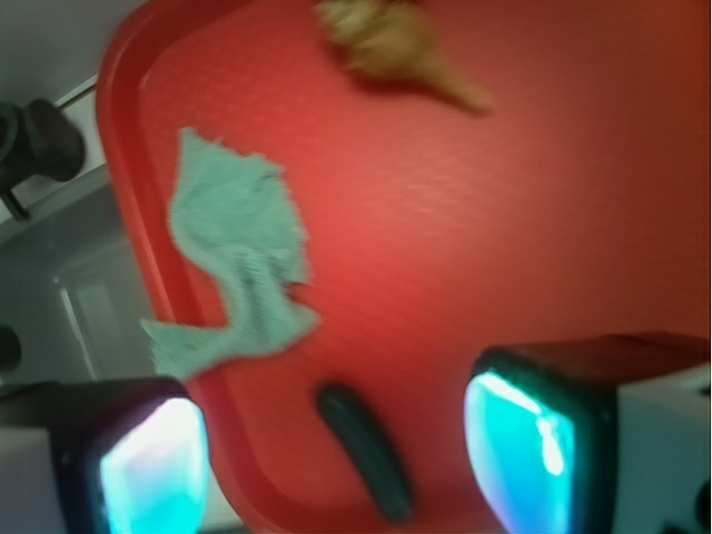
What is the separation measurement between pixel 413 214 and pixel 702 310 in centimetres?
13.6

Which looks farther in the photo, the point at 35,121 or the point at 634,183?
the point at 35,121

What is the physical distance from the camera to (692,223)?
14.4 cm

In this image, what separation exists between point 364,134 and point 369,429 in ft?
0.45

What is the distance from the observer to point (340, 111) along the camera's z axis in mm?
173

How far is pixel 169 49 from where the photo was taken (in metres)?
0.19

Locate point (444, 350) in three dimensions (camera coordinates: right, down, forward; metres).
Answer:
(0.049, 0.036, 0.169)

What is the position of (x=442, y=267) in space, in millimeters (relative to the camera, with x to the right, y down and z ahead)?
(47, -2, 167)

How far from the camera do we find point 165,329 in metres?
0.18

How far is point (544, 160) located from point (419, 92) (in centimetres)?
6.3

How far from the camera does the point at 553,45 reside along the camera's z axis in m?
0.15

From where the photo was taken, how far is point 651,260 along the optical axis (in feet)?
0.49

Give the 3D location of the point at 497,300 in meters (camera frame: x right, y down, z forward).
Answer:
(0.072, 0.013, 0.163)

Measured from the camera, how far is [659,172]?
0.479 ft

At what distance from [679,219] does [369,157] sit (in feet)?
0.46

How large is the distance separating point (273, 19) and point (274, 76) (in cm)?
3.0

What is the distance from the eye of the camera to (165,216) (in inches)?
7.50

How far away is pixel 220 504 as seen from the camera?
0.668 feet

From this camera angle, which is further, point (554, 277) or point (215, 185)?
point (215, 185)
